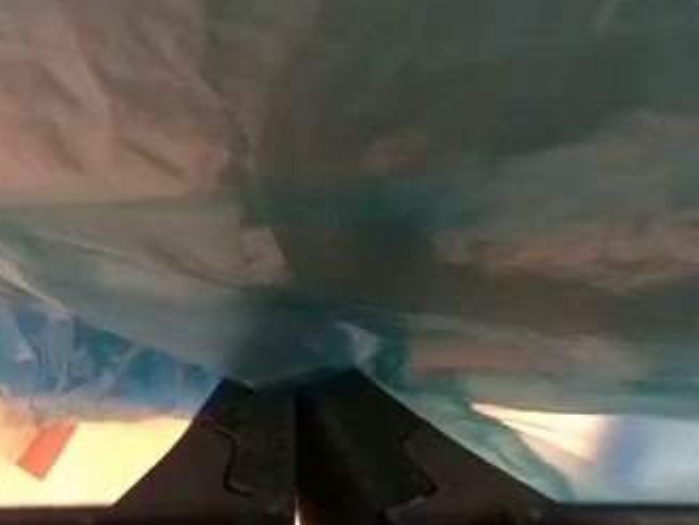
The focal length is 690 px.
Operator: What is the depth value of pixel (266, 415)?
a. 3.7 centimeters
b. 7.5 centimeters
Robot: b. 7.5 centimeters
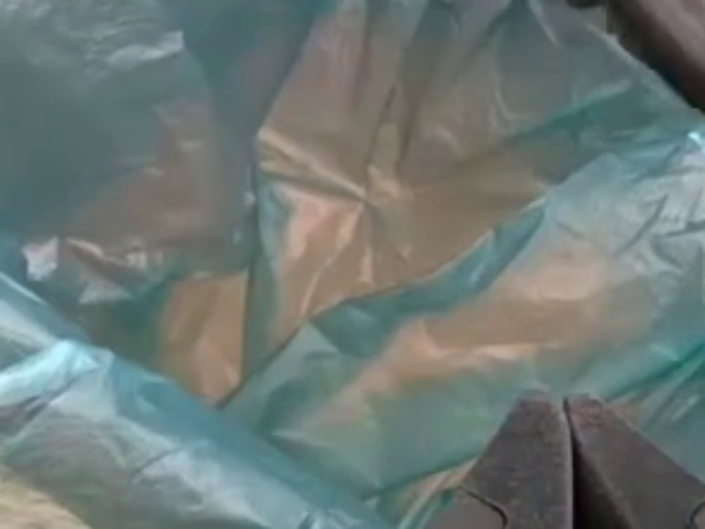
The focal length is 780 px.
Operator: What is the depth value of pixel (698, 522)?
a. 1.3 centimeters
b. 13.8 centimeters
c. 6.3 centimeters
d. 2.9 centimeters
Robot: c. 6.3 centimeters
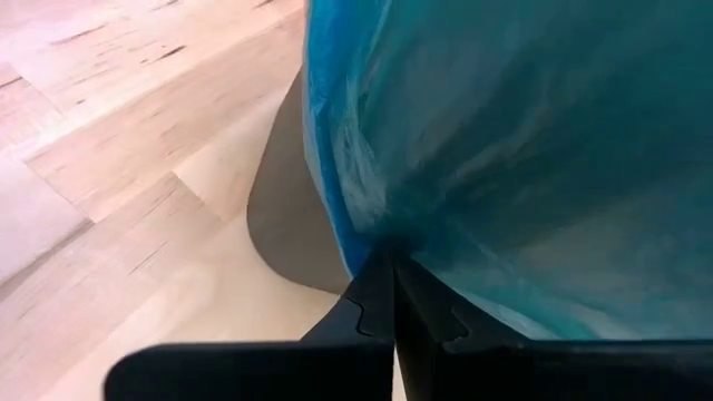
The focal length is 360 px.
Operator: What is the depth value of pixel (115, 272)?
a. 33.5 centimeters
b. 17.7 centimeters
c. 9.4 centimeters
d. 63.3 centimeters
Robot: b. 17.7 centimeters
